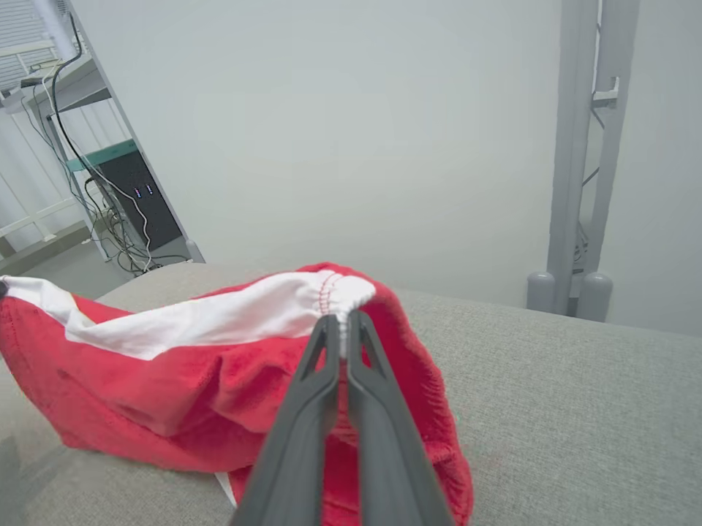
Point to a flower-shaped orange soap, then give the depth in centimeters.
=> no flower-shaped orange soap visible
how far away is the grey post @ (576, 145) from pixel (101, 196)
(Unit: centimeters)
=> 186
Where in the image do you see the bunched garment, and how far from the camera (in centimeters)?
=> (163, 387), 16 cm
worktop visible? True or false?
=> true
